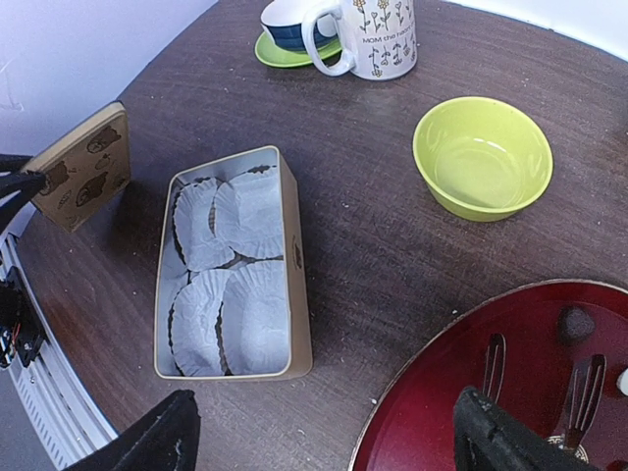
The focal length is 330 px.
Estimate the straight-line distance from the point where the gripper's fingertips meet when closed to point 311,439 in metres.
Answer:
0.16

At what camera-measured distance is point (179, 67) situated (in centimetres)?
49.5

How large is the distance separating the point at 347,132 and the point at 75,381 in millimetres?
422

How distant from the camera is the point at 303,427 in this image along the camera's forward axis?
22.6 centimetres

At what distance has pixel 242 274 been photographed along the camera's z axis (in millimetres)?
278

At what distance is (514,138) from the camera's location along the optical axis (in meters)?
0.24

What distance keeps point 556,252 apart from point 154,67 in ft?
2.23

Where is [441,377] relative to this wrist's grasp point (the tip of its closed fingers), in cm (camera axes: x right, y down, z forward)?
(8.6, 4.9, 12.2)

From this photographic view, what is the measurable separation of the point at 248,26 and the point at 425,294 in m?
0.52

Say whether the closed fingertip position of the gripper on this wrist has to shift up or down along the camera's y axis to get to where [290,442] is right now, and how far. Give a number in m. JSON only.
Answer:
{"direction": "down", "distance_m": 0.107}

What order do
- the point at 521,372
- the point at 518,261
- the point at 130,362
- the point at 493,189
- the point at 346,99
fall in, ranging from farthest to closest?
the point at 346,99 > the point at 130,362 > the point at 493,189 > the point at 518,261 > the point at 521,372

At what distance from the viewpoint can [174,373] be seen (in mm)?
235

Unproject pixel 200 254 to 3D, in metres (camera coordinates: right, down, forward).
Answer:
(-0.112, 0.020, 0.301)

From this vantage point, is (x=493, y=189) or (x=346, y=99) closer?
(x=493, y=189)

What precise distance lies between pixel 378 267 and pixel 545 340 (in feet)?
0.48

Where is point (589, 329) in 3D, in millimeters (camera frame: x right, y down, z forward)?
(198, 70, 181)

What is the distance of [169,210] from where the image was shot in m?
0.28

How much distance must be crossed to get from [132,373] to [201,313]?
11.0cm

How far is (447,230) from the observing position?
263mm

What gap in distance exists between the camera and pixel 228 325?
0.821 feet

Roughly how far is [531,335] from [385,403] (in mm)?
121

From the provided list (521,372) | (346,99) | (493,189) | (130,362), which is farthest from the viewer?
(346,99)

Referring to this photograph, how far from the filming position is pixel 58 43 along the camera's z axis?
1.335 ft

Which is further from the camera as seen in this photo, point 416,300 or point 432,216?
point 432,216

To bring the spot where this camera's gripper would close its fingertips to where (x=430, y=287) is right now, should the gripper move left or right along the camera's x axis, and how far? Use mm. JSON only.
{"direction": "right", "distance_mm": 85}

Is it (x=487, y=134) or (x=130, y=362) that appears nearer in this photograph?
(x=487, y=134)

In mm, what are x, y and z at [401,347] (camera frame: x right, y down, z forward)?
(62, 86, 234)
